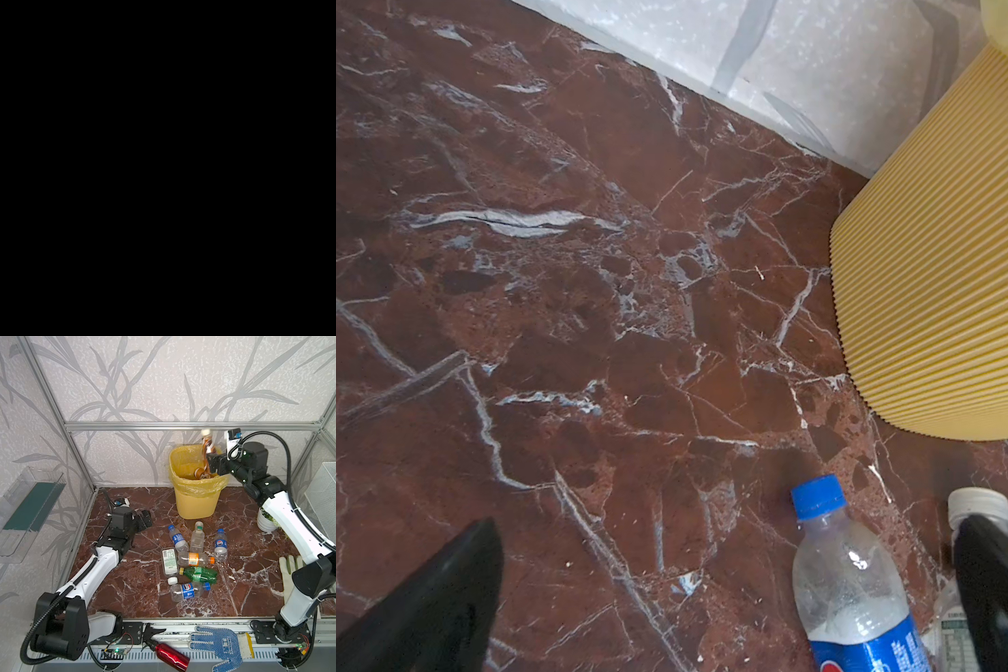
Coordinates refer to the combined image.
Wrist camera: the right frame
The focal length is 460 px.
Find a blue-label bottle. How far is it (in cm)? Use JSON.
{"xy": [849, 590], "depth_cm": 24.3}
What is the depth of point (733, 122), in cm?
42.8
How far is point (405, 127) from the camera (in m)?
0.293
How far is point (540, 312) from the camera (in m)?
0.280
